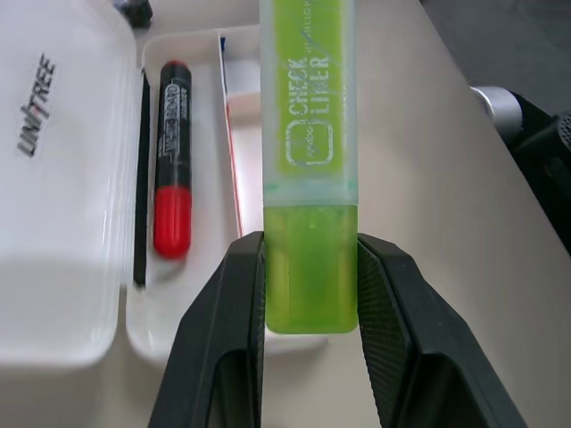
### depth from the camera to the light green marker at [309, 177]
Maybe 91 mm.

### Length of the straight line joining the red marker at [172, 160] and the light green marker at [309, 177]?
Somewhere around 99 mm.

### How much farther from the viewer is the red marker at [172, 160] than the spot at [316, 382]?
Depth difference is 24 mm.

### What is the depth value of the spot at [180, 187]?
Close to 165 mm.

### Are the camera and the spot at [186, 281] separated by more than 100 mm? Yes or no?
Yes

